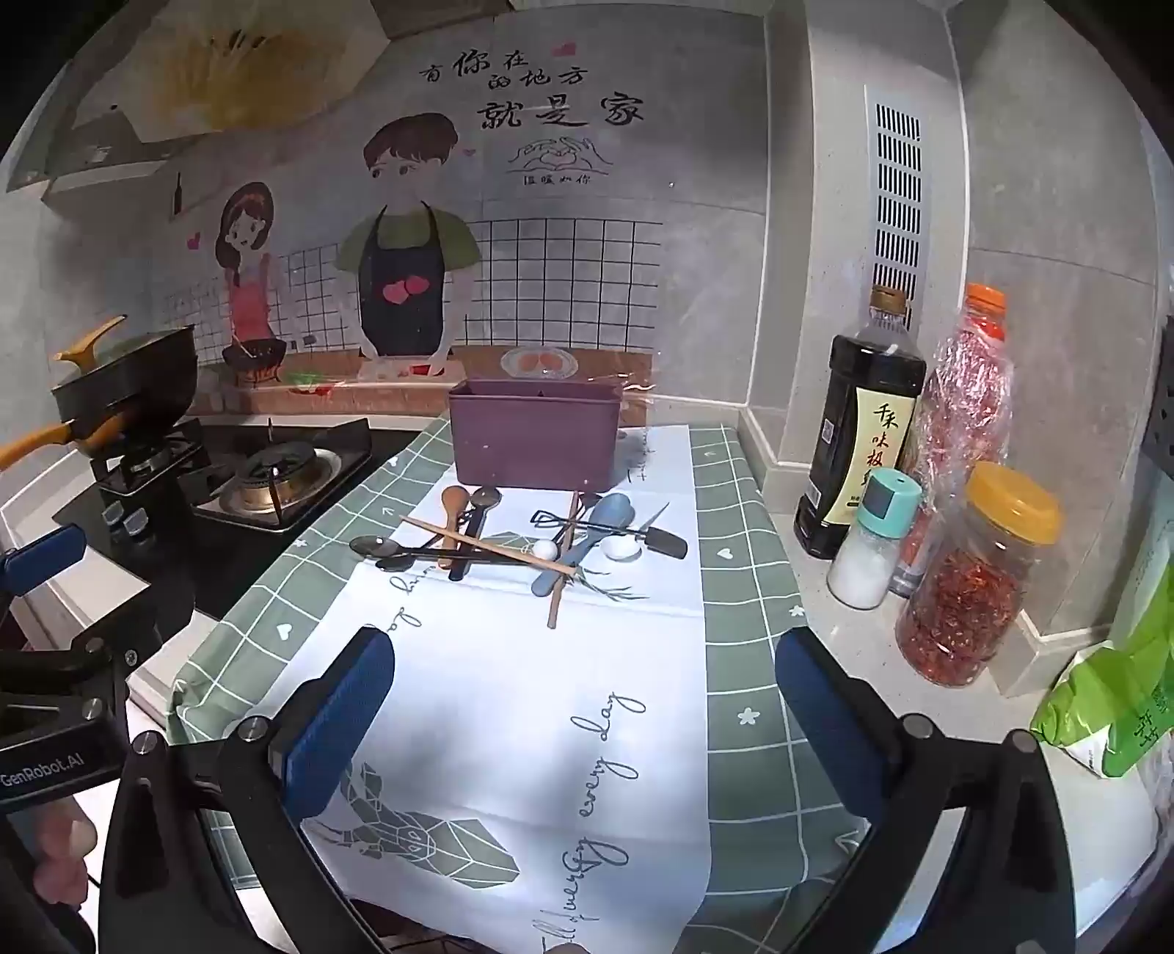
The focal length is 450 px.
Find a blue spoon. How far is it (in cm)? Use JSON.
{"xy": [613, 511], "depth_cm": 44.6}
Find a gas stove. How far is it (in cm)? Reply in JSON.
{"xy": [210, 505], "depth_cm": 43.0}
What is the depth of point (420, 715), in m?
0.25
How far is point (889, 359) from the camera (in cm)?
30.4
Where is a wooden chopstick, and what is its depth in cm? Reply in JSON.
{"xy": [450, 534], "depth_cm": 41.2}
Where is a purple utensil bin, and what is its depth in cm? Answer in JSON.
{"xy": [544, 435], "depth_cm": 47.2}
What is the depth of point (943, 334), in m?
0.35
